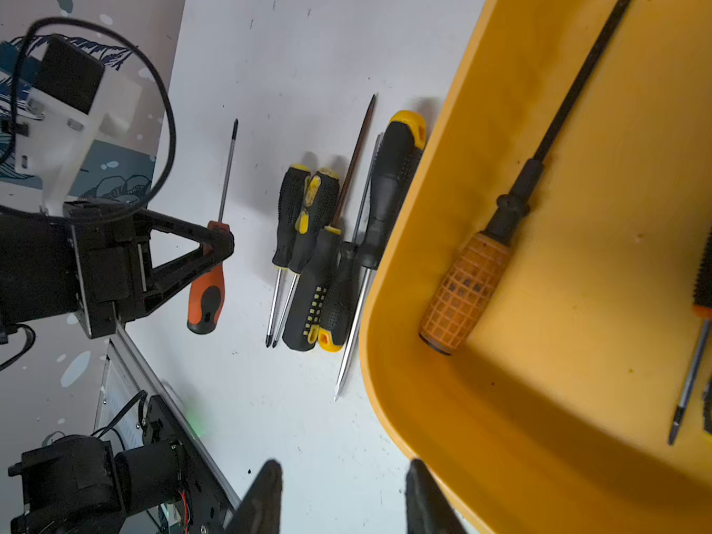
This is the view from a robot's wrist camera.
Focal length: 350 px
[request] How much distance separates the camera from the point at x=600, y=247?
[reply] Around 17.5 cm.
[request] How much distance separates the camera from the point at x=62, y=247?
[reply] Around 17.3 cm.
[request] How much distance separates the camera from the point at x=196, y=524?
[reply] Around 35.7 cm.
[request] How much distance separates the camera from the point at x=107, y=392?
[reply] Around 55.3 cm.
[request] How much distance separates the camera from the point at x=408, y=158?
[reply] Around 21.5 cm.
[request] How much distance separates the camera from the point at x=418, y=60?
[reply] Around 24.9 cm.
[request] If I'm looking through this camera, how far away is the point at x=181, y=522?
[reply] It's 37.5 cm away.
